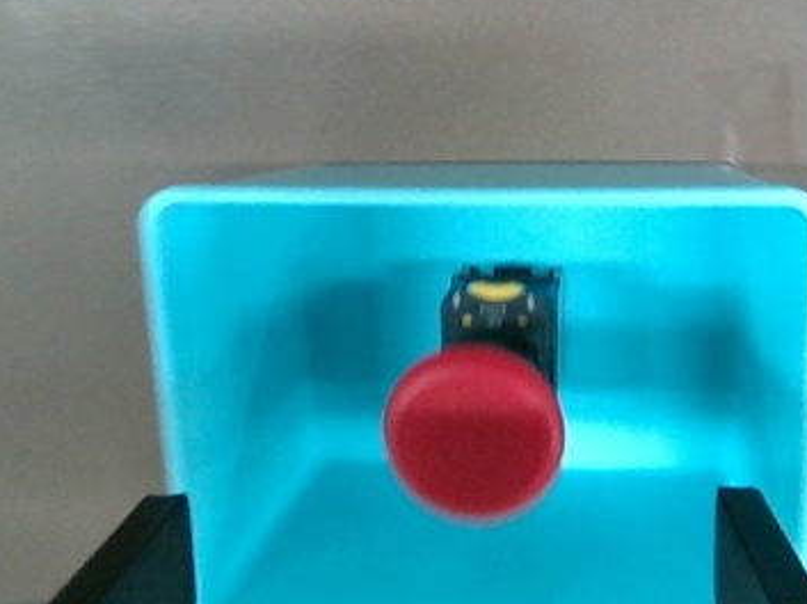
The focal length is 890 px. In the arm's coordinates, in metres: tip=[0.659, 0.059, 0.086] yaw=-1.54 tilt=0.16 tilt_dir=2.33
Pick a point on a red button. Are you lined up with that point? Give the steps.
Red button: pixel (474, 431)
Spot straight below the gripper: (475, 461)
Gap right in the image ≈ 0.000 m
Gap up in the image ≈ 0.007 m
Image right, in the arm's axes = (cos(yaw), sin(yaw)) = (cos(-1.54), sin(-1.54)) = (0.031, -1.000)
Image up, in the arm's axes = (-sin(yaw), cos(yaw)) = (1.000, 0.031)
Move = gap right × image right + gap up × image up = 0.000 × (0.031, -1.000) + 0.007 × (1.000, 0.031) = (0.007, 0.000) m
Goal = tip + move = (0.659, 0.059) + (0.007, 0.000) = (0.666, 0.059) m
Distance to move = √(0.007² + 0.000²) = 0.007 m
Lined up (within 0.02 m)? 0.007 < 0.02, so yes
